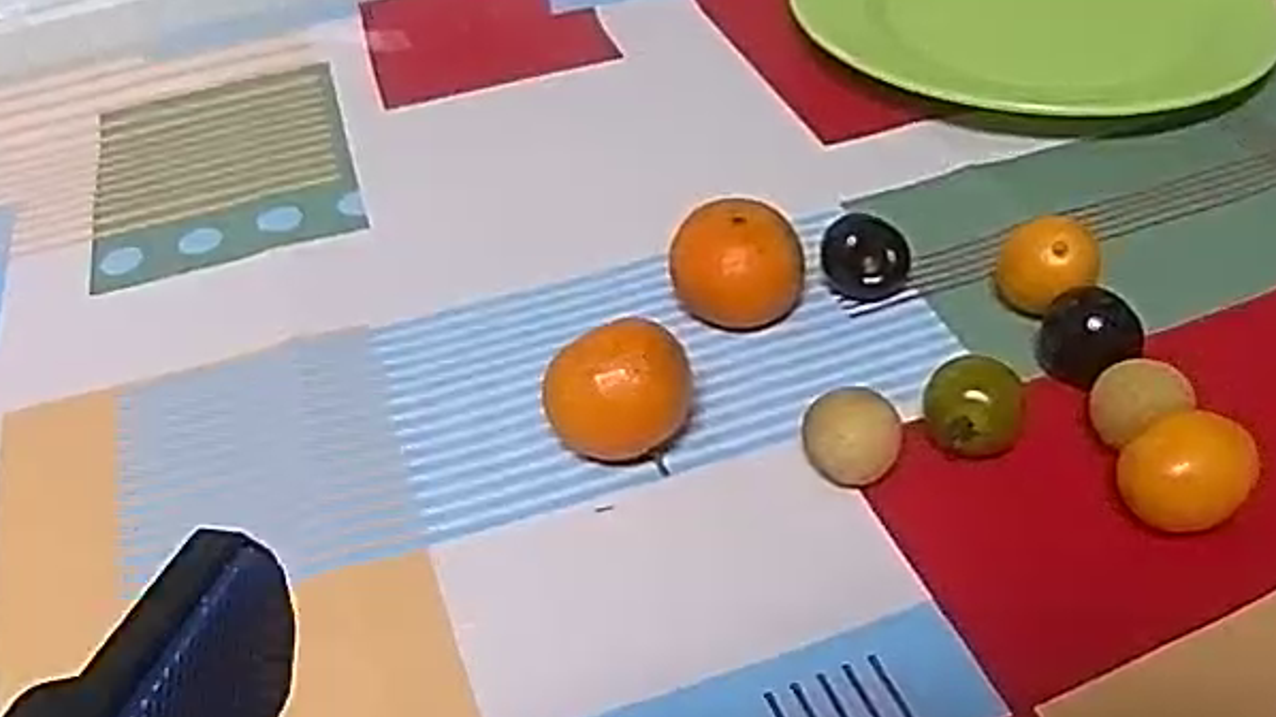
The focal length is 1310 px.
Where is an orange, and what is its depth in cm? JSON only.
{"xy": [615, 393], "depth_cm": 33.3}
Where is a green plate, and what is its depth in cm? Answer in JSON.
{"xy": [1018, 7], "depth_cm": 58.9}
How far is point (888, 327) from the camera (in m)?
0.401
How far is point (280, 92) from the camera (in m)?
0.529
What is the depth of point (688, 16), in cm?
59.0
